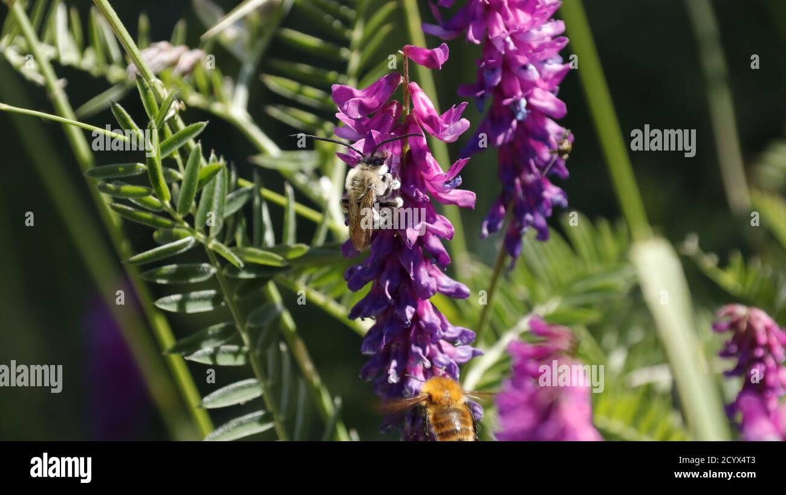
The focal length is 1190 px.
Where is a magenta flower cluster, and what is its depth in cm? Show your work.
Location: (408, 245)
Opposite edges: (405, 47), (405, 434)
Size in the image = 434 - 47 = 387 px
Physical size ≈ 4.7 cm
Distance = focal length * physical size / size in the image = 1190 * 4.7 / 387 = 14.5 cm
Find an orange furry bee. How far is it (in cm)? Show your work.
Location: (443, 409)
Opposite edges: (389, 402), (477, 423)
Size in the image = sqrt((477 - 389)^2 + (423 - 402)^2) = 90 px
Physical size ≈ 1.2 cm
Distance = focal length * physical size / size in the image = 1190 * 1.2 / 90 = 15.9 cm
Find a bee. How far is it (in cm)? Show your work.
Location: (368, 190)
Opposite edges: (361, 250), (377, 143)
Size in the image = sqrt((377 - 361)^2 + (250 - 143)^2) = 108 px
Physical size ≈ 1.3 cm
Distance = focal length * physical size / size in the image = 1190 * 1.3 / 108 = 14.3 cm
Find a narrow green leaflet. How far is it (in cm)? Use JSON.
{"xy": [156, 165], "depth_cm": 14.5}
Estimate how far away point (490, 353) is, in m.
0.196
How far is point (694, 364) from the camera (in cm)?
20.1
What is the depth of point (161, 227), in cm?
15.2
